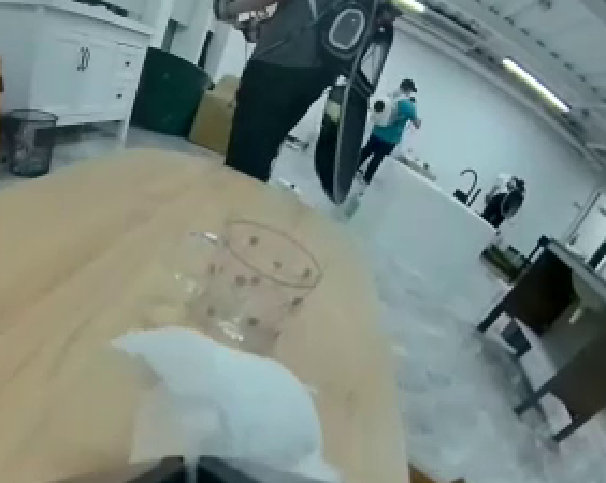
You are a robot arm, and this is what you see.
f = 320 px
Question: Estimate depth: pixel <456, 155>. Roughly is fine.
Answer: Approximately 5.32 metres

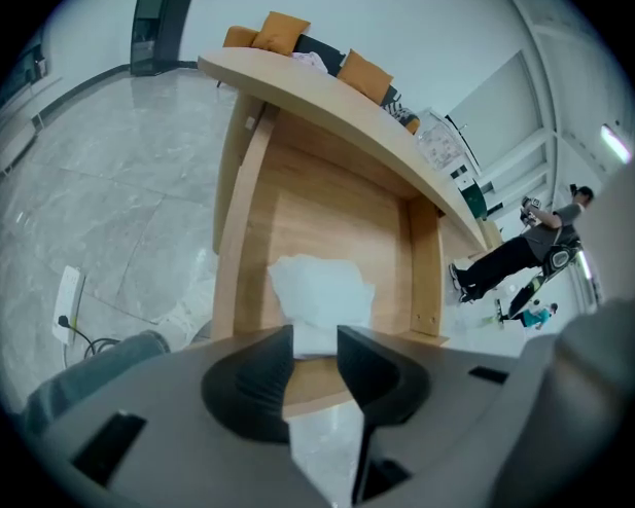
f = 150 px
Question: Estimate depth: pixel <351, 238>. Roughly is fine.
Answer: Approximately 0.23 metres

